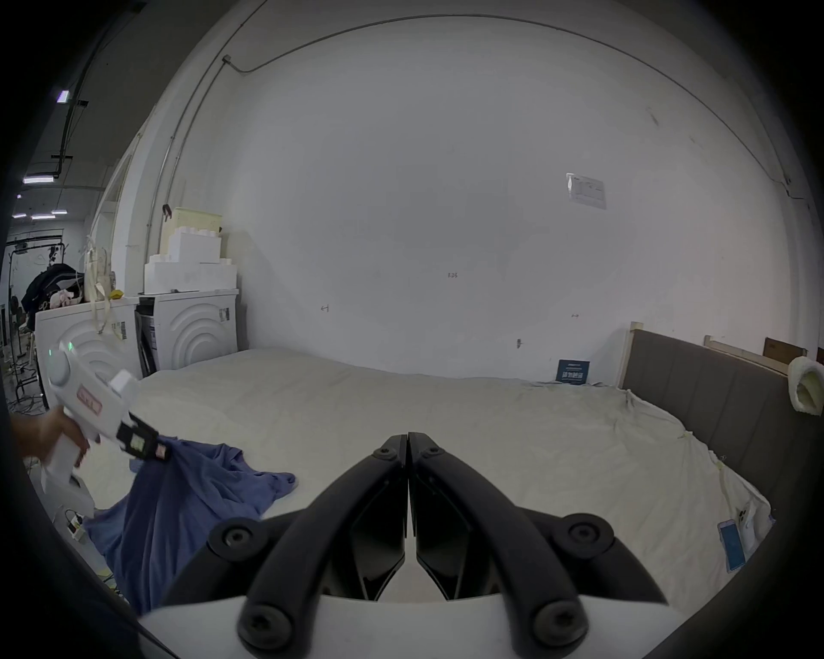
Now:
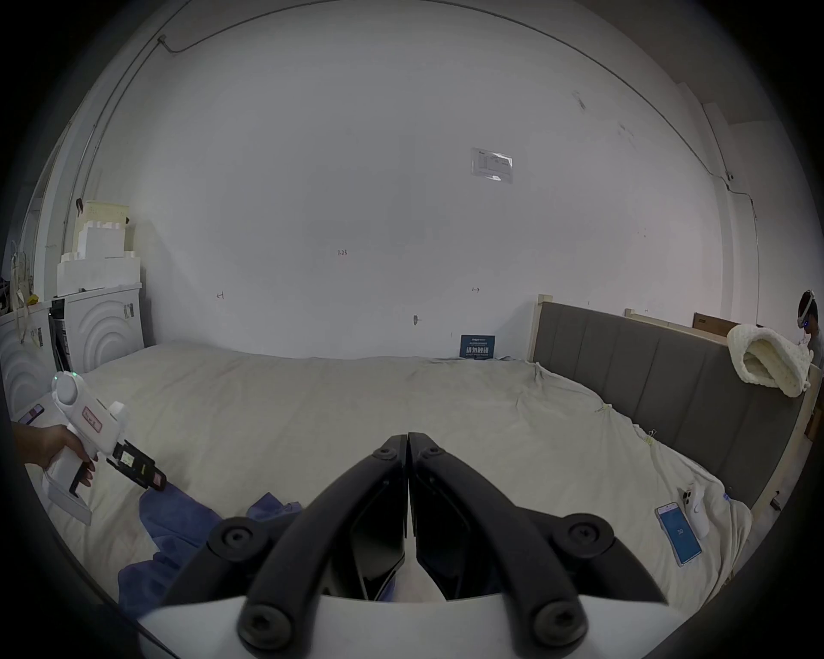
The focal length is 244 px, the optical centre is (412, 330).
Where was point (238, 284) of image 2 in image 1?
[343, 298]
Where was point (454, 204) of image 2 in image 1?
[554, 230]
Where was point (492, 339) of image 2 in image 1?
[587, 364]
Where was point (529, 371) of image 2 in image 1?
[621, 397]
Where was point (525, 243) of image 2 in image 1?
[618, 269]
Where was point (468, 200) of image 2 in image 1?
[567, 227]
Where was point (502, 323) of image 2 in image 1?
[597, 349]
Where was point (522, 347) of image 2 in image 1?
[614, 374]
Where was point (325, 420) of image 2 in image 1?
[449, 437]
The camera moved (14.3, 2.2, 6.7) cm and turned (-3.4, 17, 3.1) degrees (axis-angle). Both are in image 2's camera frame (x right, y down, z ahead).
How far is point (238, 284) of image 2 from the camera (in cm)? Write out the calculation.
In image 1: (343, 298)
Lens distortion: too large to triangulate
Depth: about 97.0 cm
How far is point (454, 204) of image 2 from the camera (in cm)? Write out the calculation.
In image 1: (554, 230)
Lens distortion: too large to triangulate
Depth: about 101.2 cm
